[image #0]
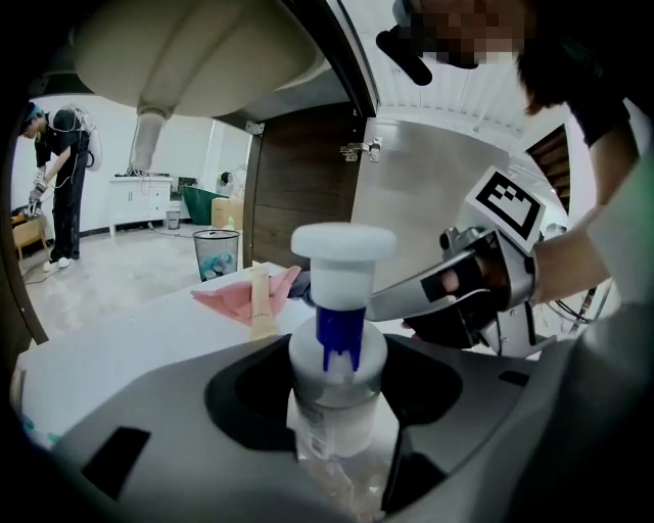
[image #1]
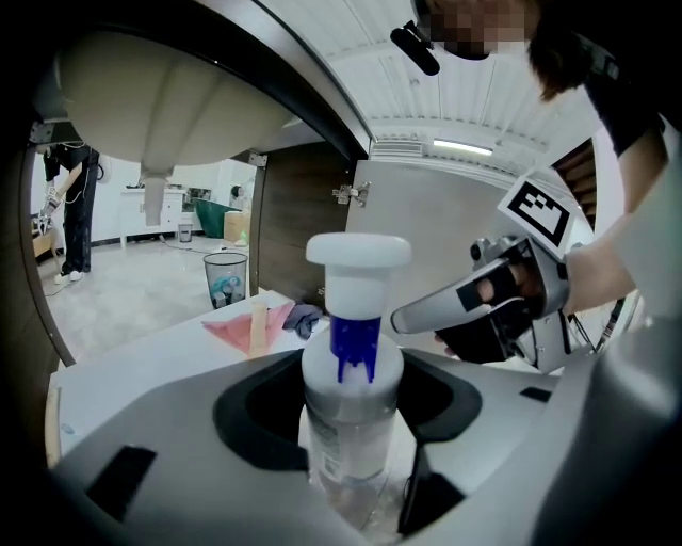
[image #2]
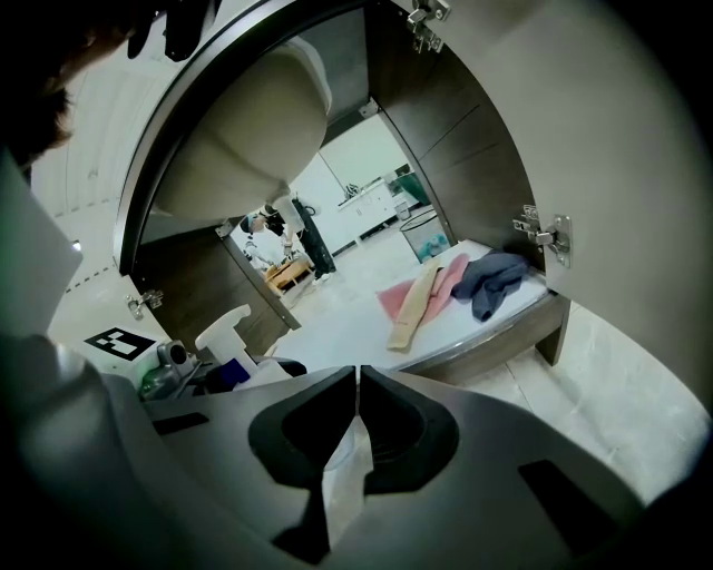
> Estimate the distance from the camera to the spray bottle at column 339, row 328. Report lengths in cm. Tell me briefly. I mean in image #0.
Approximately 5.8 cm.
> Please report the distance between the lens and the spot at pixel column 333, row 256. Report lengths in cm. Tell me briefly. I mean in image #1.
I'd say 6.4 cm.
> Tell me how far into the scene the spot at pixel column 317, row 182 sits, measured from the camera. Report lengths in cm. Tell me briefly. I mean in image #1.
43.0 cm, roughly.
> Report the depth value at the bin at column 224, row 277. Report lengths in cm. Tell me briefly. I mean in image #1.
Looks like 69.1 cm.
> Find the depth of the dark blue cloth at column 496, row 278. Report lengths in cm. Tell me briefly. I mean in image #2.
20.4 cm.
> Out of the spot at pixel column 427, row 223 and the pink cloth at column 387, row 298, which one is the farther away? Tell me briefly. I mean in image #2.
The spot at pixel column 427, row 223 is further.
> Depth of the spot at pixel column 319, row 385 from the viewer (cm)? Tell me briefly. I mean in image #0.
Roughly 6.1 cm from the viewpoint.
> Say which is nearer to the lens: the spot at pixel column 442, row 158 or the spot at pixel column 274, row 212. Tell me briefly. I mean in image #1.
The spot at pixel column 274, row 212 is closer.
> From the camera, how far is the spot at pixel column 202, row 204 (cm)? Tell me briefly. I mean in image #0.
211.8 cm, roughly.
